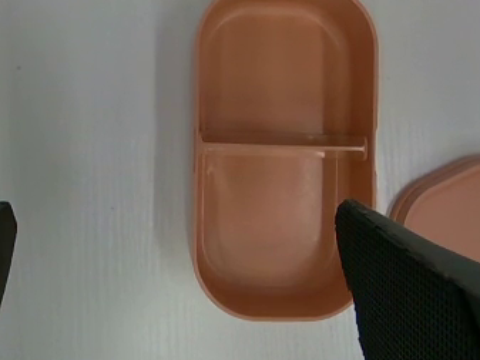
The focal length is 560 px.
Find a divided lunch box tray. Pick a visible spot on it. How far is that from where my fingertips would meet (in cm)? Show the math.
Where the fingertips would meet: at (170, 214), depth: about 14.9 cm
Divided lunch box tray: at (287, 150), depth: about 32.9 cm
Ahead = object depth - fingertip depth = 32.9 - 14.9 = 18.0 cm
Right of the fingertips: about 7.0 cm
Down from the fingertips: about -1.5 cm
Straight-line distance = sqrt(ahead^2 + right^2 + down^2) = sqrt(18.0^2 + 7.0^2 + (-1.5)^2) = 19.4 cm
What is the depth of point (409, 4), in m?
0.350
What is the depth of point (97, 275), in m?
0.343
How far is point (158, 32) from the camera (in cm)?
34.5
